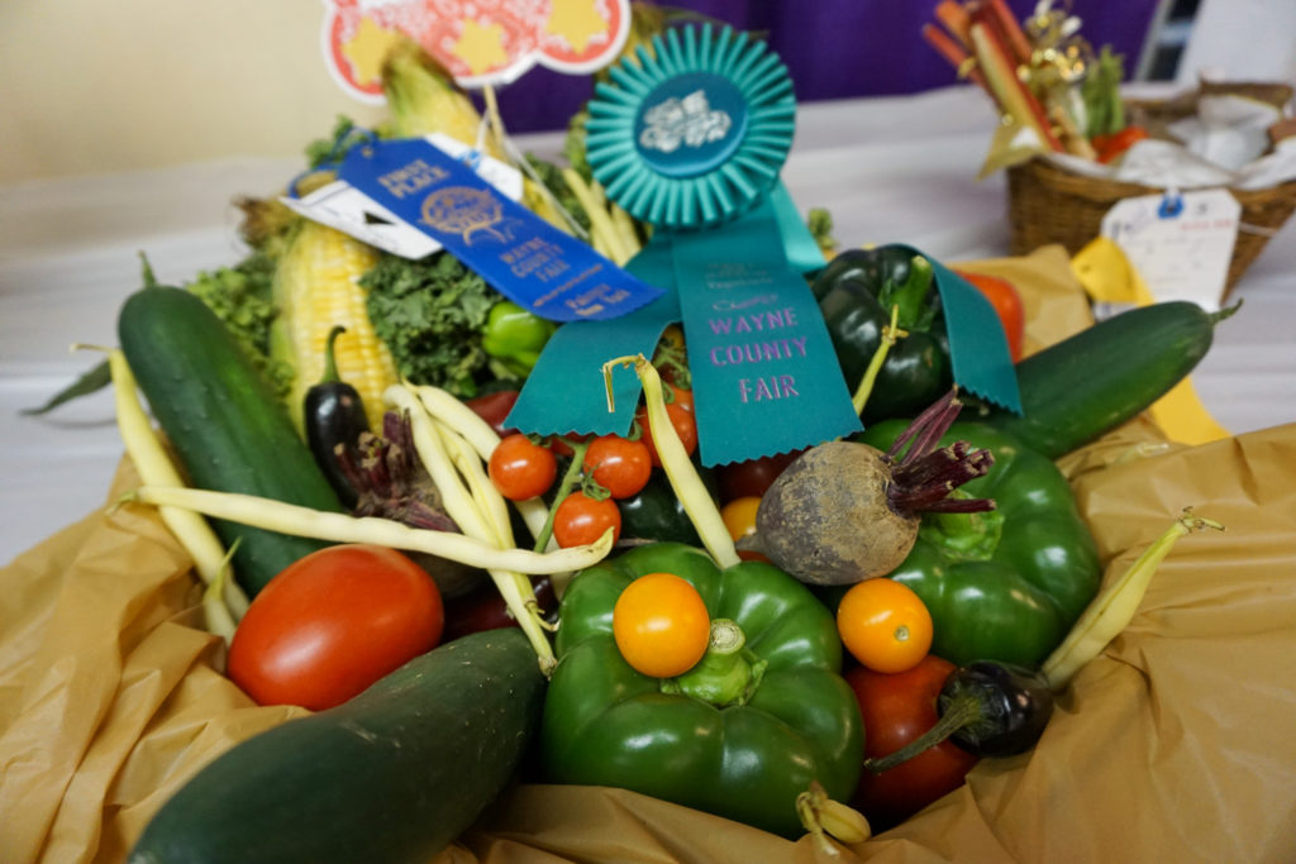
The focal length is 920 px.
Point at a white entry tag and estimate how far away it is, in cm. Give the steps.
Position in the image: (384, 220)
Edges: (287, 208), (522, 173)
Size in pixels = sqrt((522 - 287)^2 + (208 - 173)^2) = 238 px
True size: about 11.0 cm
Distance = focal length * true size / size in pixels = 920 * 11.0 / 238 = 42.5 cm
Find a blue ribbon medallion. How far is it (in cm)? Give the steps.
Position in the image: (705, 258)
Edges: (694, 29), (709, 464)
Size in pixels = sqrt((709 - 694)^2 + (464 - 29)^2) = 435 px
True size: about 20.7 cm
Distance = focal length * true size / size in pixels = 920 * 20.7 / 435 = 43.8 cm
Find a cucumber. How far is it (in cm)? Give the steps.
Position in the image: (220, 423)
Edges: (146, 287), (299, 557)
Size in pixels = sqrt((299 - 146)^2 + (557 - 287)^2) = 310 px
True size: about 12.5 cm
Distance = focal length * true size / size in pixels = 920 * 12.5 / 310 = 37.1 cm
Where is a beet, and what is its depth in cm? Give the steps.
Position in the image: (866, 500)
Edges: (752, 549), (987, 450)
Size in pixels = sqrt((987 - 752)^2 + (549 - 450)^2) = 255 px
True size: about 8.0 cm
Distance = focal length * true size / size in pixels = 920 * 8.0 / 255 = 28.9 cm
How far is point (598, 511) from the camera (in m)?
0.310
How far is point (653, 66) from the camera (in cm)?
44.4
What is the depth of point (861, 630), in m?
0.291
